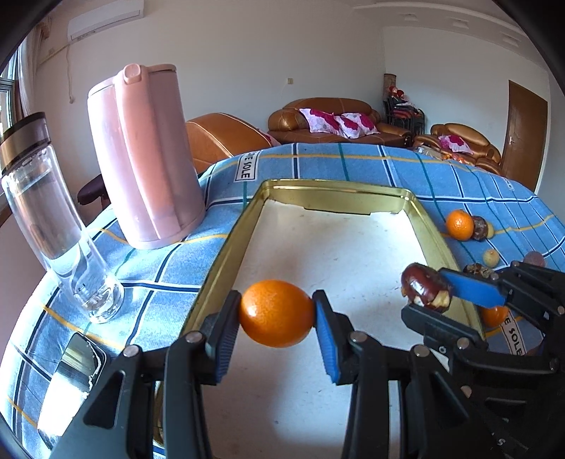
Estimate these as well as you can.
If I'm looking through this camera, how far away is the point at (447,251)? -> 0.148 m
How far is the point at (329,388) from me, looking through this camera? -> 0.117 m
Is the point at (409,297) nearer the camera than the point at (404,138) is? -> yes
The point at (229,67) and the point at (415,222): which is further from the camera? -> the point at (229,67)
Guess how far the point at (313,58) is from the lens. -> 2.156 m
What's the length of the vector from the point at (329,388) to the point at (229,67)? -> 2.665 m
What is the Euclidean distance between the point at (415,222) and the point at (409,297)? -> 0.153 m
